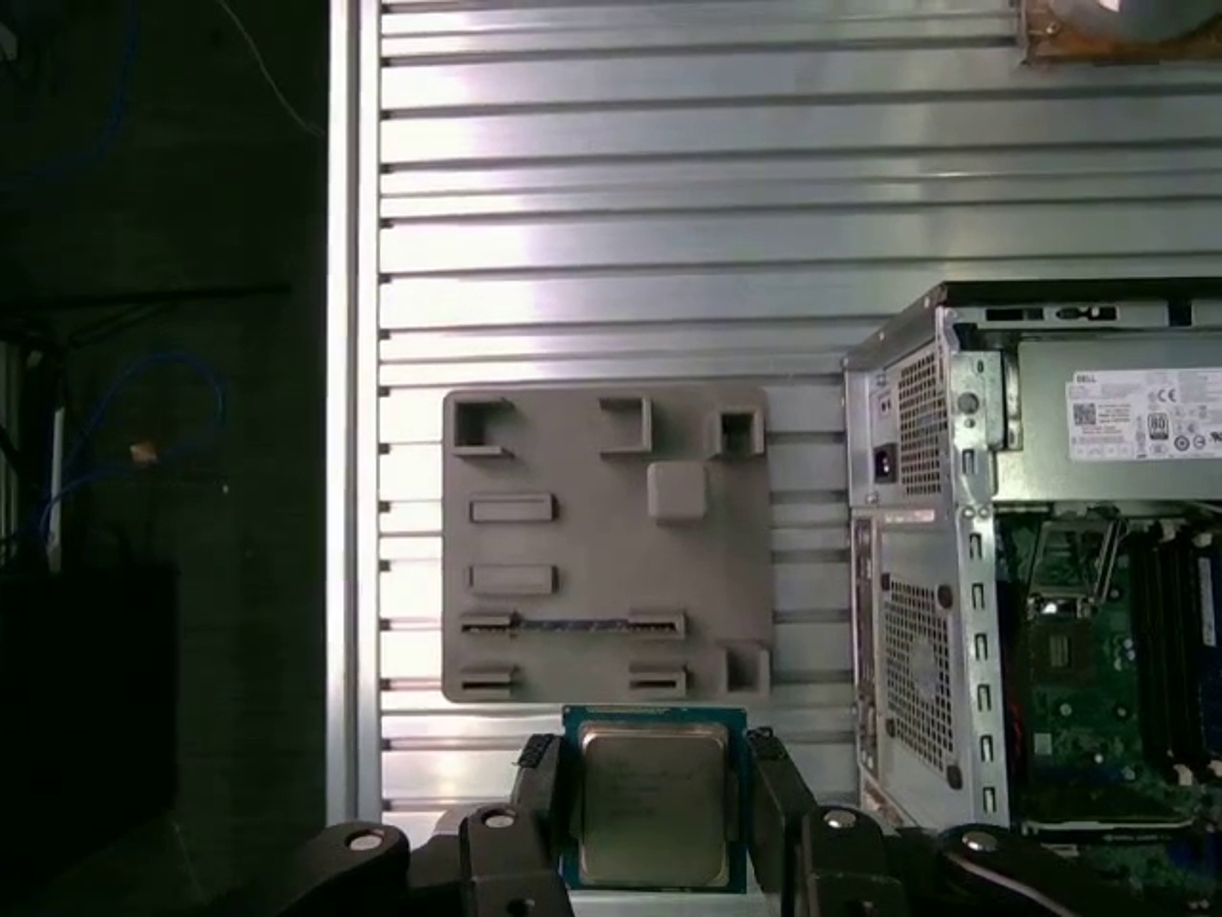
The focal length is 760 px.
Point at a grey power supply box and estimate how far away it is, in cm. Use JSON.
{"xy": [1051, 411], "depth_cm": 35.2}
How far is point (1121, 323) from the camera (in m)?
0.345
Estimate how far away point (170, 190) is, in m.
1.408
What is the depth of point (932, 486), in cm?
38.3
